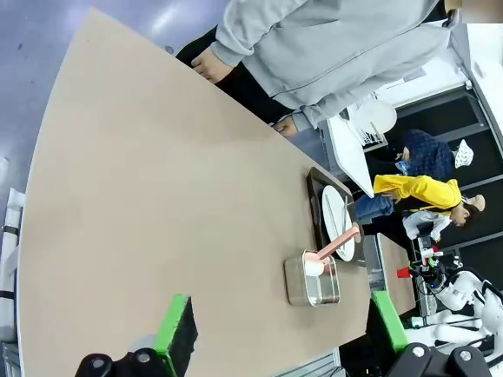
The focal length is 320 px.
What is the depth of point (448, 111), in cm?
438.3
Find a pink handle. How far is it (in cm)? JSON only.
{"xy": [327, 251], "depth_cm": 70.2}
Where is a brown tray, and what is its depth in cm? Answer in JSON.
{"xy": [317, 180], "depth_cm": 100.0}
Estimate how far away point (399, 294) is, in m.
2.219
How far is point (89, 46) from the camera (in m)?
0.370
